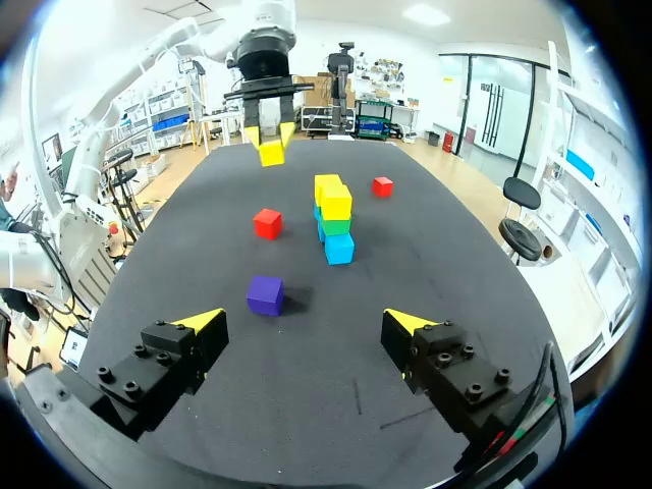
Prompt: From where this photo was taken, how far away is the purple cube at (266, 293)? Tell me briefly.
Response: Roughly 0.200 m from the viewpoint.

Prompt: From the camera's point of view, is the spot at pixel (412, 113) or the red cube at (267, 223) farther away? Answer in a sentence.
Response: The spot at pixel (412, 113) sits farther back.

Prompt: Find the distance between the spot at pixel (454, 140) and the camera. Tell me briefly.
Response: Approximately 3.503 m.

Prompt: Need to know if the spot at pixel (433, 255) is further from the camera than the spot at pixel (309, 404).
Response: Yes.

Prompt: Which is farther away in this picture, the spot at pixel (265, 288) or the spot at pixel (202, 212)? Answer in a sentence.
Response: That's the spot at pixel (202, 212).

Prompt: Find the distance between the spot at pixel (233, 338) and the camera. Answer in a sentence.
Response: The camera is 0.189 m from the spot at pixel (233, 338).

